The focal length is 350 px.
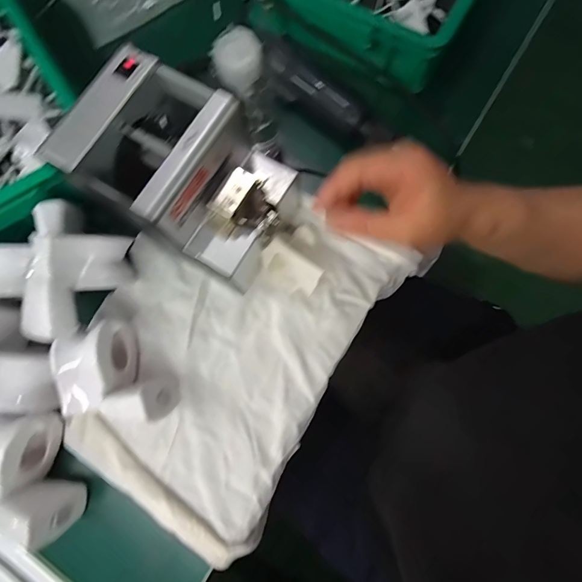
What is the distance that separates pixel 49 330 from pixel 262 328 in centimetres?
20.1

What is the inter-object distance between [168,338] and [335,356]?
0.186 m

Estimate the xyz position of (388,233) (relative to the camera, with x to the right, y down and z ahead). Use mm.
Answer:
(73, -43, 264)

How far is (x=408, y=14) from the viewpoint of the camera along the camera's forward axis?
0.405 m

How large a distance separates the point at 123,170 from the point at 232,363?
0.719ft

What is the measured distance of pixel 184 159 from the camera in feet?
0.928

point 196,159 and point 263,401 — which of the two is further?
point 263,401

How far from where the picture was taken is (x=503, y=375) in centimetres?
38.3

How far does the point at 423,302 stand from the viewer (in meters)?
0.650

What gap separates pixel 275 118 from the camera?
17.57 inches

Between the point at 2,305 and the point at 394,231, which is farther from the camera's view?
the point at 2,305

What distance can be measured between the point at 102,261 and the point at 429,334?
0.553 meters

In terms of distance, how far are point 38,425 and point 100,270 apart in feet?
0.511

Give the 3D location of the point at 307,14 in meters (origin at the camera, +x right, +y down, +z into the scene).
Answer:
(0.019, -0.325, 0.413)

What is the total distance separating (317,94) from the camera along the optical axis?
421 mm

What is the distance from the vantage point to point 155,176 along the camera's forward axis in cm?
27.5

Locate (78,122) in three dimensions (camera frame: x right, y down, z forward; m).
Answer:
(-0.179, -0.142, 0.296)

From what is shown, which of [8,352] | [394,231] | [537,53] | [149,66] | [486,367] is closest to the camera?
[394,231]

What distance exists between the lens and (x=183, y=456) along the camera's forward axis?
366mm

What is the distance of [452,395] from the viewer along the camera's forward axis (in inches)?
15.74

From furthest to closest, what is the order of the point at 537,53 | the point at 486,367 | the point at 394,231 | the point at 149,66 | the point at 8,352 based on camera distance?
the point at 537,53, the point at 486,367, the point at 8,352, the point at 149,66, the point at 394,231

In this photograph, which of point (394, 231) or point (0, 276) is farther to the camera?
point (0, 276)

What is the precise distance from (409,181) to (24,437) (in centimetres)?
39.7
